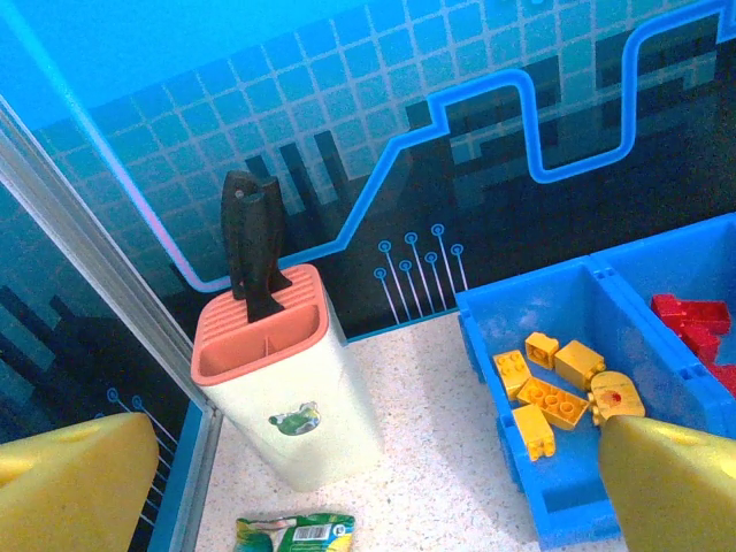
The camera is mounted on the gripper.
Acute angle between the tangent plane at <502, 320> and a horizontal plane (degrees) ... 89 degrees
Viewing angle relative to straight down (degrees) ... 56 degrees
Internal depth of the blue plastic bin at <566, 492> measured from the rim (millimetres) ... 109 millimetres
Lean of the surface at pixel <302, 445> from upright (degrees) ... 2 degrees
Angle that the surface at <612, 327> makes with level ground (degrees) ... 87 degrees
